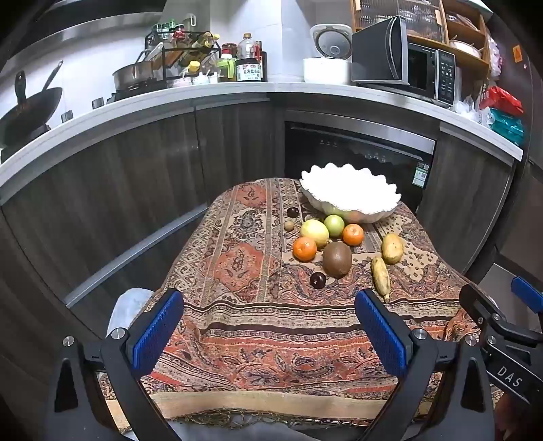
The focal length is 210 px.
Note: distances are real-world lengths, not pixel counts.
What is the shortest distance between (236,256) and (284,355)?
219mm

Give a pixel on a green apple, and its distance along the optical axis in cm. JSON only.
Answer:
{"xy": [334, 225], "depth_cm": 43.9}

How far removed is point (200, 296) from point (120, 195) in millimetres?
346

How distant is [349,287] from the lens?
34.0 centimetres

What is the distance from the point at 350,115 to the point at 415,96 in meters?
0.357

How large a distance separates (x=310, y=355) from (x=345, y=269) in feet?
0.535

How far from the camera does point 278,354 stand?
25.4 centimetres

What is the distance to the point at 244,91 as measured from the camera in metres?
0.587

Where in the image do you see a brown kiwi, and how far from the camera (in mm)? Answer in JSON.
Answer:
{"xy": [337, 260], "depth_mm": 348}

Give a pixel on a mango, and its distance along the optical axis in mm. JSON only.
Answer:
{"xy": [392, 248], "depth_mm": 374}

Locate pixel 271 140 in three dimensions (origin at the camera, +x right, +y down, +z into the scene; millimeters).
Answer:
(15, -390, 843)

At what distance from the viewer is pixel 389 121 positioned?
536 millimetres

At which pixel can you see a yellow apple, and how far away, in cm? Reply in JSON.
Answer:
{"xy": [315, 232], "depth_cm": 41.0}

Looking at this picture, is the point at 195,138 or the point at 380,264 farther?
the point at 195,138

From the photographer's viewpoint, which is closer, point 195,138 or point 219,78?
point 195,138

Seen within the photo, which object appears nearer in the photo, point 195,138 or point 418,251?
point 418,251

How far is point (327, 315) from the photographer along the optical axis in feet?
0.983

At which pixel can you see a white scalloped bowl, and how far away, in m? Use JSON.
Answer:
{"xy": [350, 190], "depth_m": 0.603}

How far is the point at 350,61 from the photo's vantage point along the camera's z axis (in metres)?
0.677

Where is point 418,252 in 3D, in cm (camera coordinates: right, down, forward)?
(35.1, 5.2, 39.5)

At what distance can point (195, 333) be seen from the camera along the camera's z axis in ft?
0.849

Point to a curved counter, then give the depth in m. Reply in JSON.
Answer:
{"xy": [210, 88], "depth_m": 0.489}

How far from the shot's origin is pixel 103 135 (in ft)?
1.088
